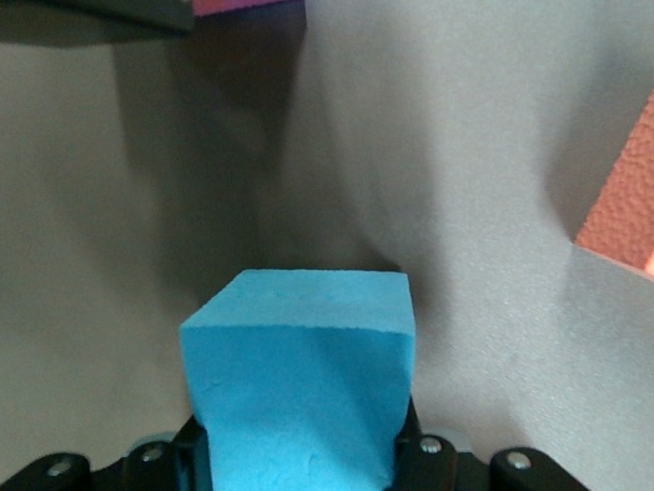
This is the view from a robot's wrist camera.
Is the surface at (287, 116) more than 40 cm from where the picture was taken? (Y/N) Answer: N
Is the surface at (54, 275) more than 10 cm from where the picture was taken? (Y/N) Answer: Y
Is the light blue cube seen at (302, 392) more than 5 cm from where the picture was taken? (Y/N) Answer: Y
